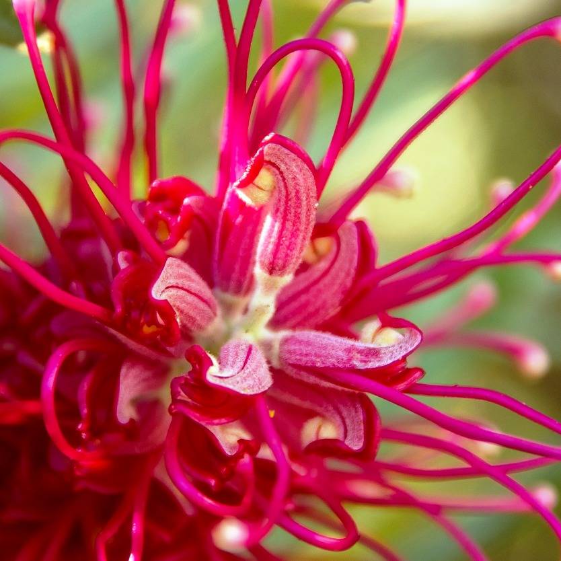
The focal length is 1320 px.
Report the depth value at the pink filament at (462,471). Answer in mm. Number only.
85
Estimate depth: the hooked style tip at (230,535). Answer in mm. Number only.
81
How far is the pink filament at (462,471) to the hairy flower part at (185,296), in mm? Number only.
21
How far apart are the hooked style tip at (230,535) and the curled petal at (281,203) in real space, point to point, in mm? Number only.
20
